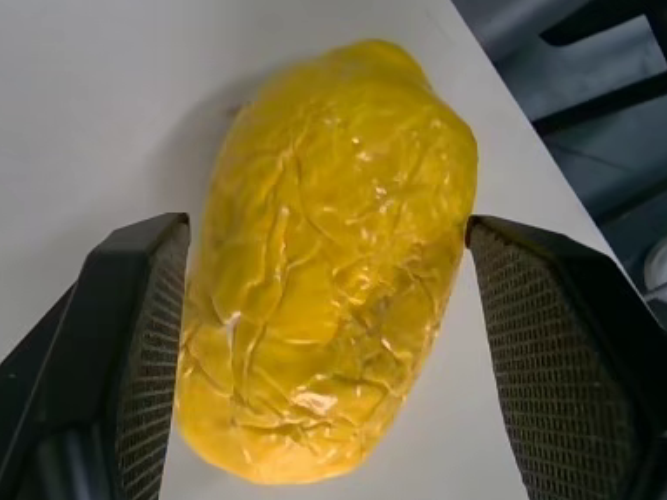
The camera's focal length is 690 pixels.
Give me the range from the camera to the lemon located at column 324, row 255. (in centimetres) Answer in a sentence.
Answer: The z-distance from the camera to the lemon located at column 324, row 255 is 10 cm.
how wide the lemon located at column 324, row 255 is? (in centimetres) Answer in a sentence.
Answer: Measured across, the lemon located at column 324, row 255 comes to 4 cm.
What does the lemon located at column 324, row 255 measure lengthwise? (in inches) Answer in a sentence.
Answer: The true length of the lemon located at column 324, row 255, not its pixel size, is 3 in.
